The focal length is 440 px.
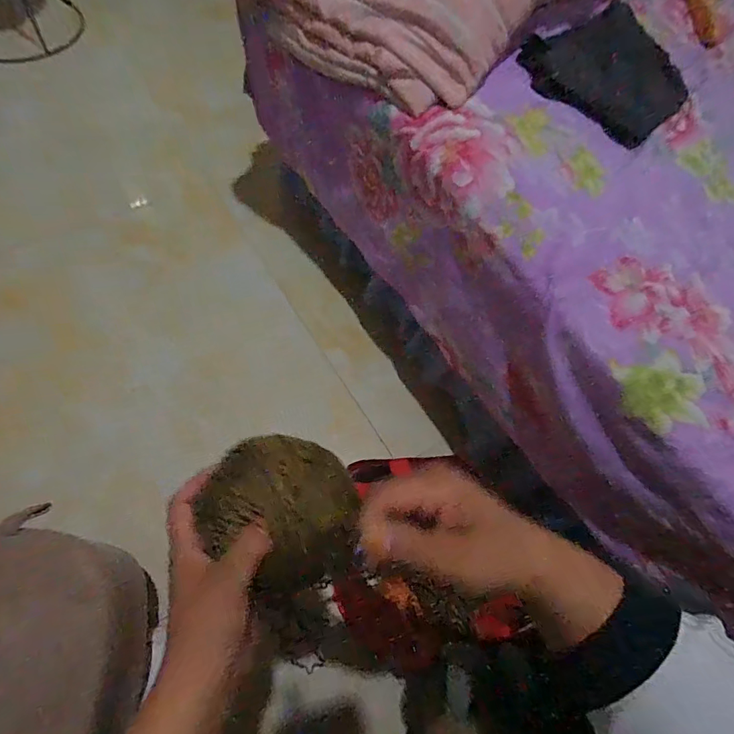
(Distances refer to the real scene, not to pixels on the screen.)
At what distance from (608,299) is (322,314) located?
1.787 ft

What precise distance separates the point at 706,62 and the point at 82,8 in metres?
1.31

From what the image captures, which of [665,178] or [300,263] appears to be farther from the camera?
[300,263]

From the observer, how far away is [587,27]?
0.61 metres

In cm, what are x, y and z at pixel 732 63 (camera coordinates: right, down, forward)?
(55.6, -46.1, 68.6)

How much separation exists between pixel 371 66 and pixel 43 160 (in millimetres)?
963

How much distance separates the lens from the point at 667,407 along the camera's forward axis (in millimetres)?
443

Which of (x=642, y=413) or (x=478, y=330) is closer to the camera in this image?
(x=642, y=413)

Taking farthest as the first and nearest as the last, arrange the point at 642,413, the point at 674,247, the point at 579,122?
the point at 579,122, the point at 674,247, the point at 642,413

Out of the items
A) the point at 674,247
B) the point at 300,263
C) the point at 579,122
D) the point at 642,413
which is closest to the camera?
the point at 642,413

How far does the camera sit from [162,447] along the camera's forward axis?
0.76 m

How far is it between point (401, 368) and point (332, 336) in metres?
0.15

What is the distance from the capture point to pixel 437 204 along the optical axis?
0.57 metres

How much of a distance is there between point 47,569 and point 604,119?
32.89 inches

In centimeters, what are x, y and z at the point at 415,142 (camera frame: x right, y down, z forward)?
(6.1, -28.3, 56.5)

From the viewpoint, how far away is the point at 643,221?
515 millimetres

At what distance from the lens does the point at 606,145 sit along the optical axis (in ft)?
1.78

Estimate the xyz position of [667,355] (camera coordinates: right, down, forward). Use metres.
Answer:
(0.311, -0.011, 0.456)

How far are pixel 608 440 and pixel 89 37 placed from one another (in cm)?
143.1

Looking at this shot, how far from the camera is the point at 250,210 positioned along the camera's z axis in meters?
0.98

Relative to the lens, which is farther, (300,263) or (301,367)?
(300,263)

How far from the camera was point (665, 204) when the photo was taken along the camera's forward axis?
52.5 centimetres

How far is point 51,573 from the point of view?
17.75 inches
